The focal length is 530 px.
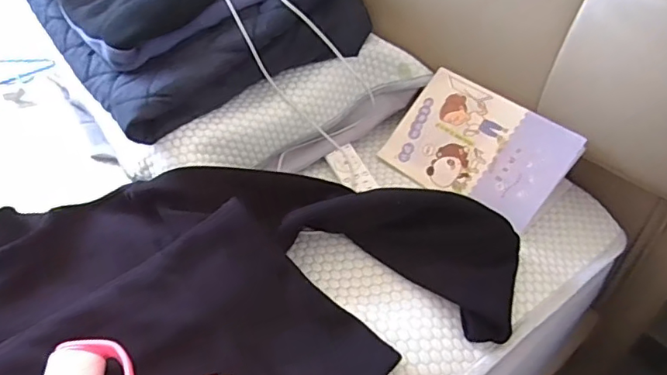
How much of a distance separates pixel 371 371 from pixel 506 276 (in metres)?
0.173

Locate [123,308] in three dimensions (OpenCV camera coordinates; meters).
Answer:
(-0.186, 0.107, 0.468)

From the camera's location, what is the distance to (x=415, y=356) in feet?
1.567

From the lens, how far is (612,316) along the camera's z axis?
0.759m

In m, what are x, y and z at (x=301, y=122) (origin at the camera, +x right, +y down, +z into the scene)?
(-0.039, -0.079, 0.638)

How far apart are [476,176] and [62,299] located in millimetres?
459

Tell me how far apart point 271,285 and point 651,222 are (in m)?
0.460

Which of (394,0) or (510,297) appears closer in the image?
(510,297)

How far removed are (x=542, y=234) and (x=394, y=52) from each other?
11.30 inches

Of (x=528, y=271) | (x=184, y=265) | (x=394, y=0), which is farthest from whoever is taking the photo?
(x=394, y=0)

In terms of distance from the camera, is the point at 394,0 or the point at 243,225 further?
the point at 394,0

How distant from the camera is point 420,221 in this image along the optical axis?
51.6 cm

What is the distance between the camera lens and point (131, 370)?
413 mm

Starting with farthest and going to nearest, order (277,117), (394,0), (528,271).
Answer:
(394,0)
(277,117)
(528,271)

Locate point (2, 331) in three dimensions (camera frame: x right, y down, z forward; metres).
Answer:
(-0.313, 0.136, 0.501)

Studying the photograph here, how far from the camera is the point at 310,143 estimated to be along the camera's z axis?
67.6cm

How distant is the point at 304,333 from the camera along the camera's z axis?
46.7 cm

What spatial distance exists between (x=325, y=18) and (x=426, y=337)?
0.361 meters

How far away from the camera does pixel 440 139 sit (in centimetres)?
64.7

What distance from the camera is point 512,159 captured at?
0.602 meters

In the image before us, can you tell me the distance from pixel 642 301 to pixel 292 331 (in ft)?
1.674

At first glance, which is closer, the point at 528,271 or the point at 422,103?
the point at 528,271

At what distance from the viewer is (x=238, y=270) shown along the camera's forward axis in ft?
1.592
